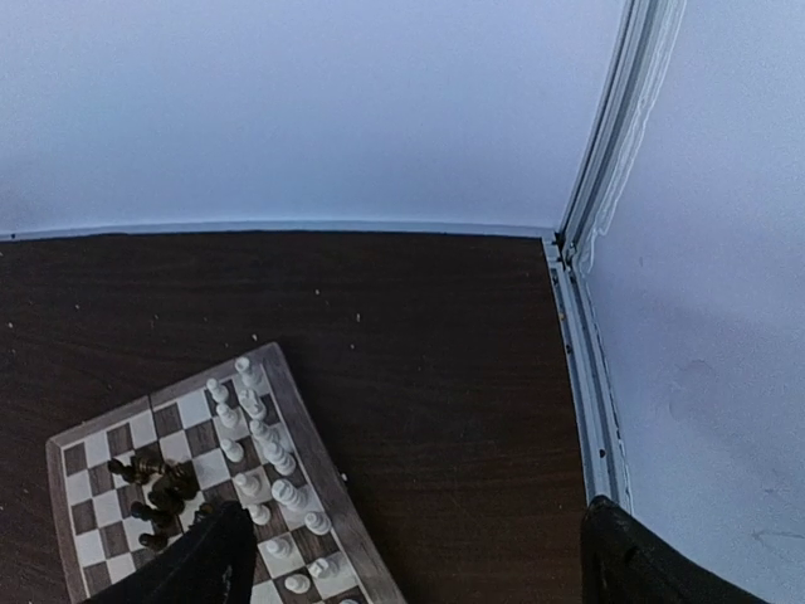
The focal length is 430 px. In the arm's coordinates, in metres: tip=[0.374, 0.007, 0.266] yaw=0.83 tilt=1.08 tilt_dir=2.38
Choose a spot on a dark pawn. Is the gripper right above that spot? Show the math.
Dark pawn: at (141, 510)
Going straight down, the gripper lands at: (409, 569)
Offset right in the picture ≈ -0.221 m
Offset up in the picture ≈ 0.023 m
Picture right, in the arm's axes = (cos(yaw), sin(yaw)) = (cos(0.83), sin(0.83)) = (0.675, 0.738)
Picture up, in the arm's axes = (-sin(yaw), cos(yaw)) = (-0.738, 0.675)
Move = offset right · picture right + offset up · picture up = -0.221 · (0.675, 0.738) + 0.023 · (-0.738, 0.675) = (-0.166, -0.148) m
New position = tip + move = (0.374, 0.007) + (-0.166, -0.148) = (0.208, -0.141) m
Distance to move = √((-0.166)² + (-0.148)²) = 0.222 m
Lined up (within 0.02 m)? 0.222 ≥ 0.02, so no
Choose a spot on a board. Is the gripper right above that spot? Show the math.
Board: at (171, 424)
Going straight down, the gripper lands at: (409, 569)
Offset right in the picture ≈ -0.217 m
Offset up in the picture ≈ 0.109 m
Picture right, in the arm's axes = (cos(yaw), sin(yaw)) = (cos(0.83), sin(0.83)) = (0.675, 0.738)
Picture up, in the arm's axes = (-sin(yaw), cos(yaw)) = (-0.738, 0.675)
Move = offset right · picture right + offset up · picture up = -0.217 · (0.675, 0.738) + 0.109 · (-0.738, 0.675) = (-0.227, -0.087) m
New position = tip + move = (0.374, 0.007) + (-0.227, -0.087) = (0.147, -0.080) m
Distance to move = √((-0.227)² + (-0.087)²) = 0.243 m
Lined up (within 0.02 m)? 0.243 ≥ 0.02, so no
